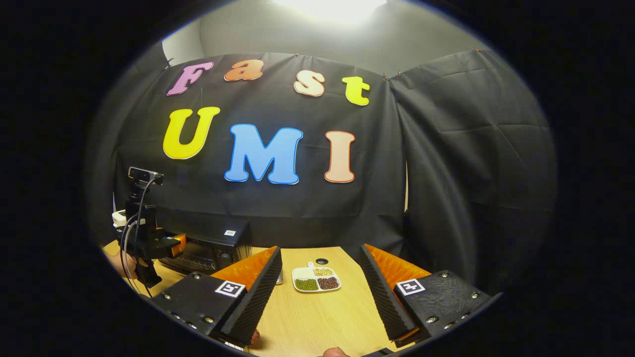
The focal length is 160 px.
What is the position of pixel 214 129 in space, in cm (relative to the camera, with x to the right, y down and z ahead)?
(-49.0, -27.7, 58.9)

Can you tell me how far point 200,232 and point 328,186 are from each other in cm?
56.6

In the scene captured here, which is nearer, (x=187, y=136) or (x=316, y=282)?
(x=316, y=282)

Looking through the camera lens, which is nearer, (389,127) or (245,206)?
(245,206)

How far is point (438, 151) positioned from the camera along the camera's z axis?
599mm

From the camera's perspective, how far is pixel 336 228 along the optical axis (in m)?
0.74

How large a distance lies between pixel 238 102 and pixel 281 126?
0.901ft

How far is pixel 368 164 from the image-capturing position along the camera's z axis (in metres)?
0.79

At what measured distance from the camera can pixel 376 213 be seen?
77.6cm

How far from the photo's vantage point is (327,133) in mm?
738

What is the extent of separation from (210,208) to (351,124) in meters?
0.83

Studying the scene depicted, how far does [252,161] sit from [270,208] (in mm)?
242

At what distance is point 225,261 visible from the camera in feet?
1.00

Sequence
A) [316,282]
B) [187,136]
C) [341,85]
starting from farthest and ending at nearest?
1. [341,85]
2. [187,136]
3. [316,282]

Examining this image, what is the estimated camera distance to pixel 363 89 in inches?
32.76

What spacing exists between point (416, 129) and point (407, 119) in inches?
4.09

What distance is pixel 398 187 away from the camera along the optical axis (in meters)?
0.77

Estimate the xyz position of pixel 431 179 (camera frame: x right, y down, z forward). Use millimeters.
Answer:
(529, -12, 617)

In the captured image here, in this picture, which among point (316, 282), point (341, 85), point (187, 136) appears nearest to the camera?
point (316, 282)

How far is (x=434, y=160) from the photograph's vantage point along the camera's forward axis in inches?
24.29

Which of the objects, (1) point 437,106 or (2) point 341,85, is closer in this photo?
(1) point 437,106

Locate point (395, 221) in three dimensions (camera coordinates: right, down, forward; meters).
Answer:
(0.411, 0.245, 0.768)

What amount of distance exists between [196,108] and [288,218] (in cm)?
80.2
